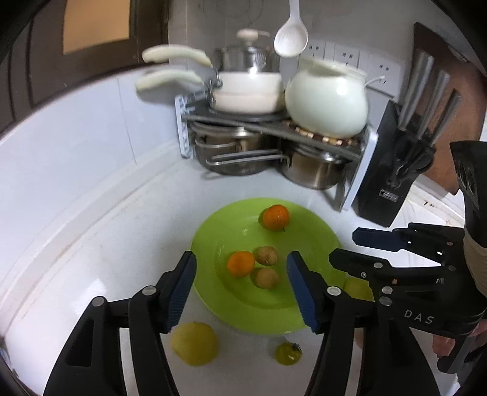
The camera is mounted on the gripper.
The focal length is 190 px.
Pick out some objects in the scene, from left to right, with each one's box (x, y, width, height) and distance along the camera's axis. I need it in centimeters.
yellow lemon: [170, 322, 48, 44], 13.8 cm
metal pot rack: [175, 90, 203, 121], 37.6 cm
stainless steel pot: [190, 122, 94, 53], 34.7 cm
green plate: [191, 198, 155, 137], 29.2 cm
stainless steel pot: [215, 45, 64, 28], 27.0 cm
orange fruit: [226, 251, 29, 27], 21.8 cm
brown round fruit: [255, 246, 23, 20], 23.9 cm
brown round fruit: [255, 268, 24, 22], 21.1 cm
orange fruit: [262, 204, 28, 27], 27.0 cm
yellow lemon: [275, 342, 27, 24], 14.4 cm
stainless steel pot: [281, 143, 67, 47], 34.7 cm
black knife block: [357, 101, 64, 126], 28.3 cm

